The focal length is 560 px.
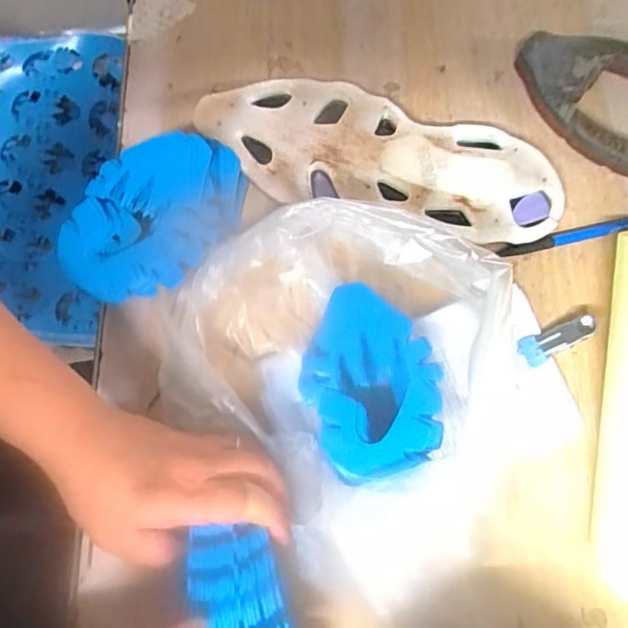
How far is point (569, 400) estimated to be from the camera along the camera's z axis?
40.7 cm

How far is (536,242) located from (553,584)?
241 millimetres

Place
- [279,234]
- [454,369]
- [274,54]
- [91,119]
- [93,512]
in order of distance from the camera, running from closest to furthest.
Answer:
[93,512]
[279,234]
[454,369]
[274,54]
[91,119]

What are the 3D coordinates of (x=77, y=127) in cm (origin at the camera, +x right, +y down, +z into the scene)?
(-42.9, -33.9, 102.4)

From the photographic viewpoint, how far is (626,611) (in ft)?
1.201

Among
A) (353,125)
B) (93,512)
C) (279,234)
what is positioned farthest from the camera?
(353,125)

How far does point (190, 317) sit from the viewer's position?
402mm

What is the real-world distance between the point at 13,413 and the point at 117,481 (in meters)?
0.064

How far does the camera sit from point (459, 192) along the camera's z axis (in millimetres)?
431

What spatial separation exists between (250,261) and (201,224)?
0.055 m

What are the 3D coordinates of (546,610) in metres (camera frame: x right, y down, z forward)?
(0.151, 0.192, 0.365)

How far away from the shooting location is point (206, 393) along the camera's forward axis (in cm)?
37.4

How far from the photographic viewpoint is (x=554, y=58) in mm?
468

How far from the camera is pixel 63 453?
11.93 inches

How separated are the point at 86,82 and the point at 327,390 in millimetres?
946

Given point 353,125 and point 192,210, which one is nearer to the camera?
point 192,210

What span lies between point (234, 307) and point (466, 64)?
304mm

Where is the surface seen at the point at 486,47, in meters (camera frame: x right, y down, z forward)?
(0.155, -0.239, 0.502)

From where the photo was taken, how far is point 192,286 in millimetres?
390

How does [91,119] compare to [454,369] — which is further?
[91,119]

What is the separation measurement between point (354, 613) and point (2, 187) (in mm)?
959

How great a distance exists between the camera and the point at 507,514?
1.257 ft
